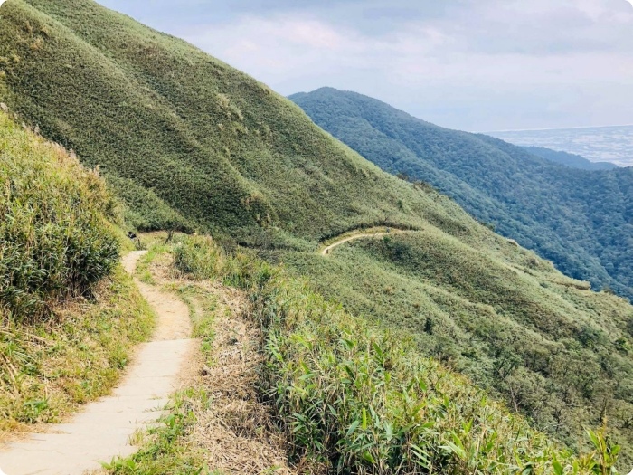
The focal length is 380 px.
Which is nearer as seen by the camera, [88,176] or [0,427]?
[0,427]

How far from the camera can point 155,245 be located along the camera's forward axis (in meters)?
17.6

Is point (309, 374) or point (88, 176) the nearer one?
point (309, 374)

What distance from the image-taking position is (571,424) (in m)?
28.2

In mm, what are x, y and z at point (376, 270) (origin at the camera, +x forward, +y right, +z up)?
(46031, 7279, -4050)

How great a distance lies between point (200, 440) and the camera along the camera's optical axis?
4875 mm

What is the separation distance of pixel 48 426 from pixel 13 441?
560mm

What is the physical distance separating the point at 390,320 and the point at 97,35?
55.4 meters

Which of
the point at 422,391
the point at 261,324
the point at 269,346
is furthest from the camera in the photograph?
the point at 261,324

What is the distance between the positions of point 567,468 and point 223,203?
4303 cm

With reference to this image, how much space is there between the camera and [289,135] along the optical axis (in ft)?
207

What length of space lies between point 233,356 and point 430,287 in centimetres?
4352

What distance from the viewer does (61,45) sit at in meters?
44.1

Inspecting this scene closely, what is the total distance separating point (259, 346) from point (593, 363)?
48.0m

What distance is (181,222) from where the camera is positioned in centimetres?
3778

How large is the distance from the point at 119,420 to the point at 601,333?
59866mm

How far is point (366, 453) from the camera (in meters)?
4.18

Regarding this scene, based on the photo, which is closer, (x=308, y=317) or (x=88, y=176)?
(x=308, y=317)

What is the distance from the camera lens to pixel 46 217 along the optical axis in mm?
7828

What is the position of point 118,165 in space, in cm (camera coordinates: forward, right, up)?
(3891, -2031, 740)

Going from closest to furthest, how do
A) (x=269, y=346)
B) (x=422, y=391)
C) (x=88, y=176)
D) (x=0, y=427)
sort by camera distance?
(x=0, y=427), (x=422, y=391), (x=269, y=346), (x=88, y=176)

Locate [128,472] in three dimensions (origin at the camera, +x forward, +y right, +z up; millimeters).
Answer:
(3957, -1953, -2447)

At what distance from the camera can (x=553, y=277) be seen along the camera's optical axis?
7050cm
